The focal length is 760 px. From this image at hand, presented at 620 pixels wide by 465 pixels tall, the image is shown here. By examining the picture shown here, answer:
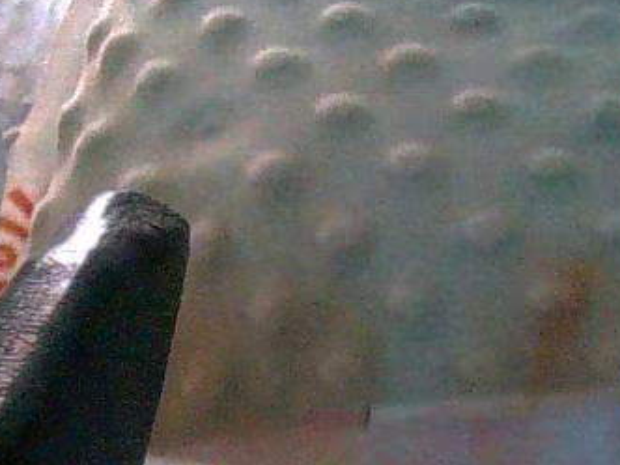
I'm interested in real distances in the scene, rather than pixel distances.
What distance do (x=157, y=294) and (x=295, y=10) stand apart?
72 millimetres

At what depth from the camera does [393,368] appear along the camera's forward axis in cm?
12.1

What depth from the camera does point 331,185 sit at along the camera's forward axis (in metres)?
0.123

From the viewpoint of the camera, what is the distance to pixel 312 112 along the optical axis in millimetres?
130

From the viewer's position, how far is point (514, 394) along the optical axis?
116mm

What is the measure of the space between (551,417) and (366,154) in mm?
53

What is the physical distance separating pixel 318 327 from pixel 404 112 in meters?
0.039

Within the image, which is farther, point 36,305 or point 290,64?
point 290,64

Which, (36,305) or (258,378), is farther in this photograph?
(258,378)

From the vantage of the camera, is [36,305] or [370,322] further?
[370,322]

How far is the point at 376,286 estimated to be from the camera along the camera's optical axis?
11.9 cm

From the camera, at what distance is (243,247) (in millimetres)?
122

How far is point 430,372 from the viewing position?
0.121 m

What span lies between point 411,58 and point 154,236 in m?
0.063

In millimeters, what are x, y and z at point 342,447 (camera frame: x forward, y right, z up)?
(133, 6, -37)

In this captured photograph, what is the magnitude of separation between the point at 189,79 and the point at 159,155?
16mm

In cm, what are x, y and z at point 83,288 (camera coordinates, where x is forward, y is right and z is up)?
(7.7, -2.2, -0.5)

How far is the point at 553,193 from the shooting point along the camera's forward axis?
119 mm

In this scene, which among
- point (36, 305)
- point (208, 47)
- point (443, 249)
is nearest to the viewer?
point (36, 305)

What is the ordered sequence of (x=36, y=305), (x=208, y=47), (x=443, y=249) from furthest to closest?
(x=208, y=47)
(x=443, y=249)
(x=36, y=305)

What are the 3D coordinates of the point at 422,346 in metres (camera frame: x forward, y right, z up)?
(0.120, 0.018, -0.018)

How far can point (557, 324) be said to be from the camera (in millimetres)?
115
